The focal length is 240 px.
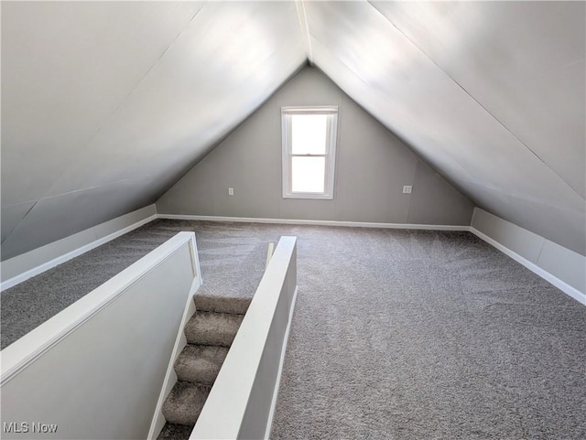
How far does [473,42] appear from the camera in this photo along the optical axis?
810 millimetres

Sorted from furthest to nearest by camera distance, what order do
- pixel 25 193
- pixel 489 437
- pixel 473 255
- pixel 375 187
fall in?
pixel 375 187
pixel 473 255
pixel 25 193
pixel 489 437

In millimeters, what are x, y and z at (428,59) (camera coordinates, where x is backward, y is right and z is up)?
(-1081, 599, 715)

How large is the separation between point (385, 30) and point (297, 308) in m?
1.88

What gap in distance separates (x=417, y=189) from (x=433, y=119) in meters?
1.98

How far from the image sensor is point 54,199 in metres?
1.85

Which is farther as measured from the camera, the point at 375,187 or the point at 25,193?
the point at 375,187

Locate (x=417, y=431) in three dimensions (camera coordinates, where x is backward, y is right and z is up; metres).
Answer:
(-1.19, 0.61, -1.03)

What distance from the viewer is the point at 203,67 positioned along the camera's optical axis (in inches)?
59.0

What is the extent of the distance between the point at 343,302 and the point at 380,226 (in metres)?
1.93

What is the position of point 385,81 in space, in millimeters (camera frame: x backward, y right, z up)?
(-1690, 644, 959)

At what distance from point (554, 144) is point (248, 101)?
2.46 metres

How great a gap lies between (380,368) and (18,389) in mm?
1716

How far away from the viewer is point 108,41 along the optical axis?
937 millimetres

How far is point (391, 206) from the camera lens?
11.8ft

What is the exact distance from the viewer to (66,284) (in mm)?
2330

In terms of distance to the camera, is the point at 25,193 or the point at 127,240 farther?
the point at 127,240

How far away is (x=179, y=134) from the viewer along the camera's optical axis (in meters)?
2.19

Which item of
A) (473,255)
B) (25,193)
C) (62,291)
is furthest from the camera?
(473,255)

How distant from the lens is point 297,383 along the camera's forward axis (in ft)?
4.63

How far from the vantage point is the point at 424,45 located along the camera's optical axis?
1008 mm

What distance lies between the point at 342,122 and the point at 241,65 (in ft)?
6.06

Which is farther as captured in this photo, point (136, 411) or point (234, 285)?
point (234, 285)
